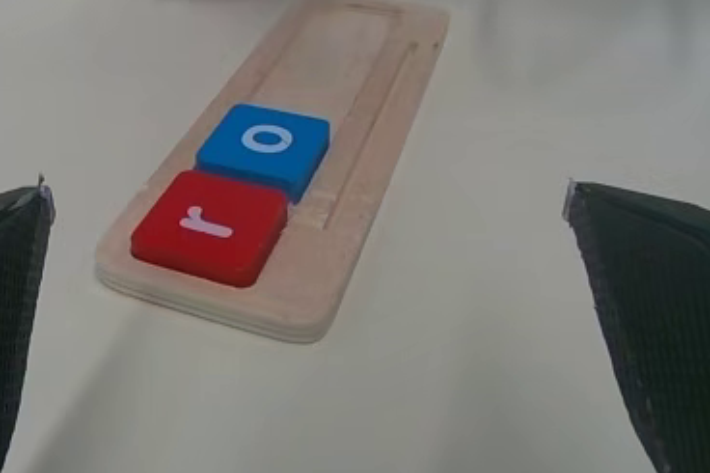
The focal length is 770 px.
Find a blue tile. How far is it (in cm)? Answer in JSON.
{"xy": [265, 147], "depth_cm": 24.3}
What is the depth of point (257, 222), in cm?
21.5
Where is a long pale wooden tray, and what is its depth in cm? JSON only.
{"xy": [342, 60], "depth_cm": 30.3}
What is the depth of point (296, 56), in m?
0.308
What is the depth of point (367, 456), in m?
0.164
